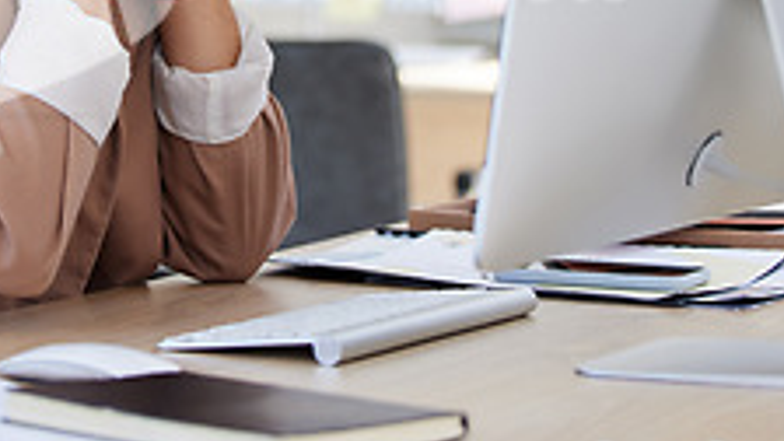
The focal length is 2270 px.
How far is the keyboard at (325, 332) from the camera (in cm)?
142.8
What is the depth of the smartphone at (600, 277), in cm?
169.7
